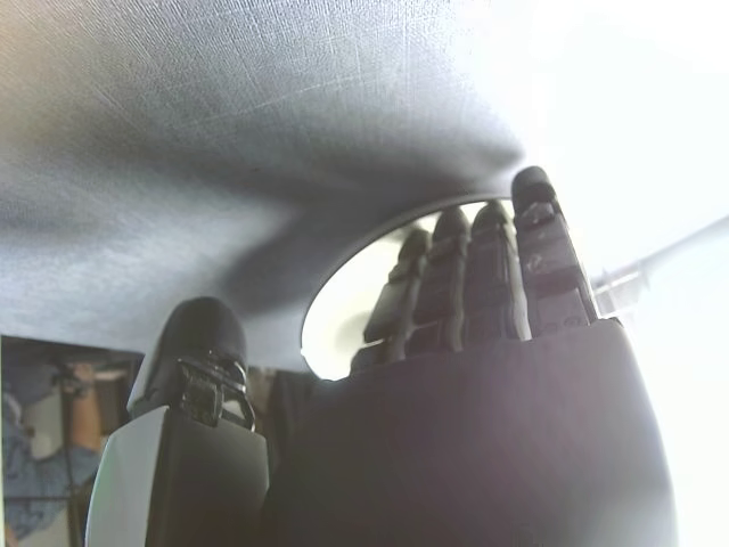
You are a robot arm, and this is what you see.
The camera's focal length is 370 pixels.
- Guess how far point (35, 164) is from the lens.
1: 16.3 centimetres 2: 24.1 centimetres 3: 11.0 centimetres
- 3
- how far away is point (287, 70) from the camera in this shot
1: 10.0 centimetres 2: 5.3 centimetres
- 1
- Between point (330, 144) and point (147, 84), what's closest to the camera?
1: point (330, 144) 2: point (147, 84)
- 2
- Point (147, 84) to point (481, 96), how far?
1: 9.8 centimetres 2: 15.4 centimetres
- 1
